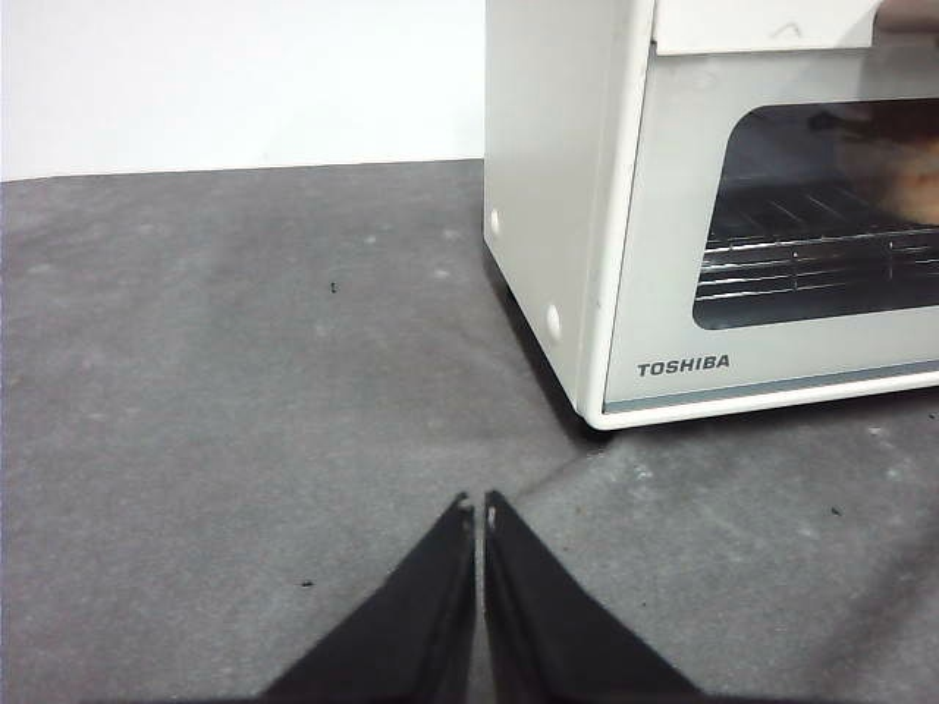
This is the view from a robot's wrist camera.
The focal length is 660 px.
- camera image wise should i go up or down to be aiming at the oven at (x=704, y=220)
Options: down | up
- up
- How far should you strafe to line up with the oven at (x=704, y=220)?
Options: 8.2 cm right | 8.2 cm left
- 8.2 cm right
- Question for the scene: gripper goes 7 cm ahead in its facing direction — is the oven at (x=704, y=220) still beyond it?
Options: No | Yes
- Yes
